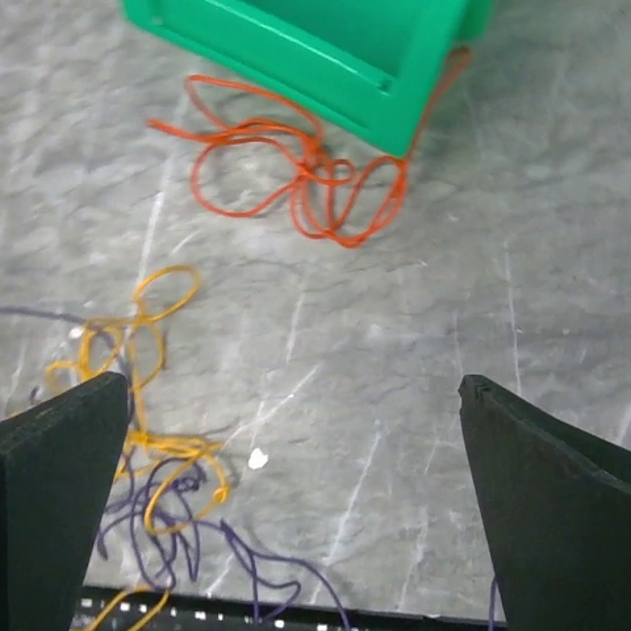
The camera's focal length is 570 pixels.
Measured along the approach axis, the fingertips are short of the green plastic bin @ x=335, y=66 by 4.0 inches.
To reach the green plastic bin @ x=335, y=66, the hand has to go right.
